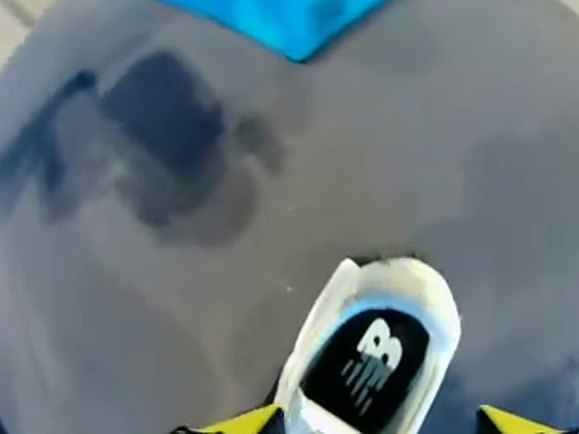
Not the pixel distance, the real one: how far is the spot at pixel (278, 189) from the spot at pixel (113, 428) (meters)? 0.268 meters.
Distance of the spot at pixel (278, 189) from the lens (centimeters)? 26.5 centimeters.
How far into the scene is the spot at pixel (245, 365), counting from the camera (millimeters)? 241 millimeters.
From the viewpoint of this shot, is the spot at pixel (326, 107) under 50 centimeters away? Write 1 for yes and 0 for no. 1
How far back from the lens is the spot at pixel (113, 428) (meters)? 0.249 meters.
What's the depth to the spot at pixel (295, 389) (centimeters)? 15.0 centimeters.
